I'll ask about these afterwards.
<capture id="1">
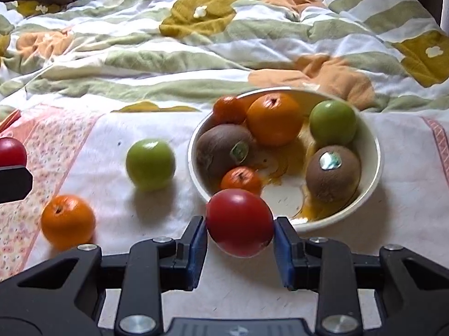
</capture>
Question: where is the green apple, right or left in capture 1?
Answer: left

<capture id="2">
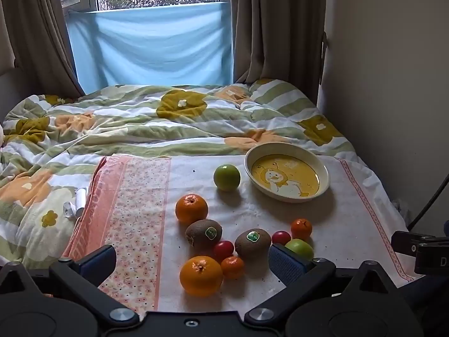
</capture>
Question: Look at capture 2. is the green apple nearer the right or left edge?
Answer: right

